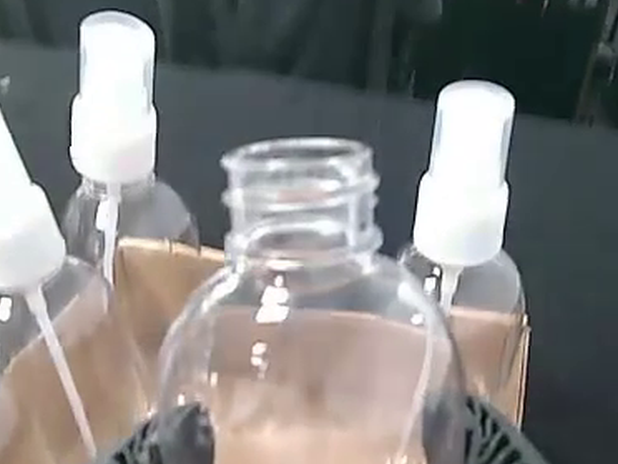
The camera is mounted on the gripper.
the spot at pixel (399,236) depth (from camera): 375 mm
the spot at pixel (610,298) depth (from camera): 332 mm
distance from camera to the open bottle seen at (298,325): 106 mm
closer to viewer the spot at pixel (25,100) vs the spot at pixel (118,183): the spot at pixel (118,183)
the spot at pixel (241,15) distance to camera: 704 mm
